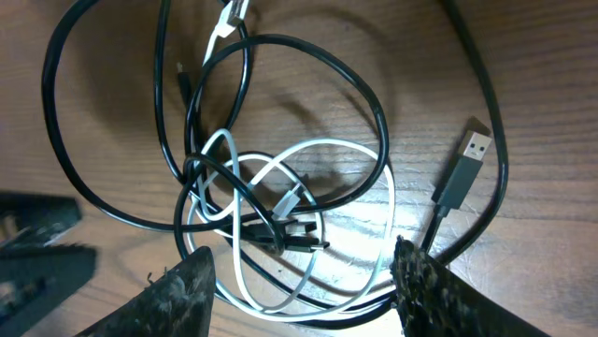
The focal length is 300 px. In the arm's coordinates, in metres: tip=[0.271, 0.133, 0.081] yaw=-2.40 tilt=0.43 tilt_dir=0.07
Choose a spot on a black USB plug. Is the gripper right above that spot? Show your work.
Black USB plug: at (465, 162)
Where the gripper would land: (347, 204)
Error right in the image ≈ 0.058 m
Error up in the image ≈ 0.028 m
Image right, in the arm's axes = (cos(yaw), sin(yaw)) = (cos(-2.40), sin(-2.40)) = (-0.737, -0.675)
Image up, in the arm's axes = (-sin(yaw), cos(yaw)) = (0.675, -0.737)
Move = error right · image right + error up · image up = 0.058 · (-0.737, -0.675) + 0.028 · (0.675, -0.737) = (-0.024, -0.060) m
Goal = tip + move = (0.271, 0.133) + (-0.024, -0.060) = (0.247, 0.073) m
Distance to move = √((-0.024)² + (-0.060)²) = 0.065 m
Lined up (within 0.02 m)? 0.065 ≥ 0.02, so no
